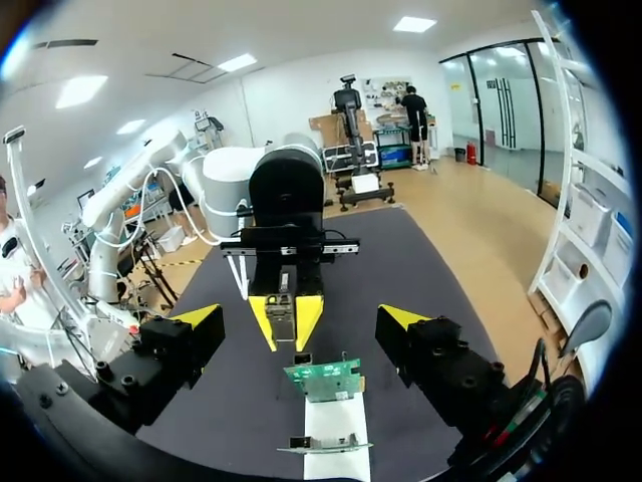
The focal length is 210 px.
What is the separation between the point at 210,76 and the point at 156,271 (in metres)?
3.721

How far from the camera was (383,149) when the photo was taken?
342.9 cm

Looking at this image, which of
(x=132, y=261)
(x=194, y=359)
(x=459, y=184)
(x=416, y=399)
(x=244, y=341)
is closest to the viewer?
(x=194, y=359)

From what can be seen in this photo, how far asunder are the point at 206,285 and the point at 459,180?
3.376m

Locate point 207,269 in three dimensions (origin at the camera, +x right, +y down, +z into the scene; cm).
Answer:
(-31.5, 11.0, 60.5)

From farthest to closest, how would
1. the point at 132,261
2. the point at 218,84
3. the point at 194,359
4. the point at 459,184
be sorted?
the point at 218,84, the point at 459,184, the point at 132,261, the point at 194,359

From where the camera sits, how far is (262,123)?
11.974 ft

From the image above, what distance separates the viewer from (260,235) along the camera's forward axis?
197 mm

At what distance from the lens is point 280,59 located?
2.913 m

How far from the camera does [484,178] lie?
239.7 centimetres

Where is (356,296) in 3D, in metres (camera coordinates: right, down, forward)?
(0.095, 0.121, 0.392)

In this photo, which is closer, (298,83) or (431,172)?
(431,172)

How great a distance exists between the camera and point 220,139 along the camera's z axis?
12.257 feet

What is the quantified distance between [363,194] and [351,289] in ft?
6.939

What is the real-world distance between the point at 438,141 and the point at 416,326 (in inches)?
192.14

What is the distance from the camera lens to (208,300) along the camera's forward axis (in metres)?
0.476

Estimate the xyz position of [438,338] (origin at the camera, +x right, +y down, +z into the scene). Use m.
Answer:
(0.049, 0.039, 0.062)

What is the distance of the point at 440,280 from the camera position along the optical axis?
357mm

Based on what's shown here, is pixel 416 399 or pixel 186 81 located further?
pixel 186 81

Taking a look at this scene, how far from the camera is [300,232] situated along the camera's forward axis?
7.89 inches

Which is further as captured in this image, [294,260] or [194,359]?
[294,260]

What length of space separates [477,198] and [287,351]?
2758 millimetres

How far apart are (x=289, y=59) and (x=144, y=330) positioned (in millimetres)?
4448
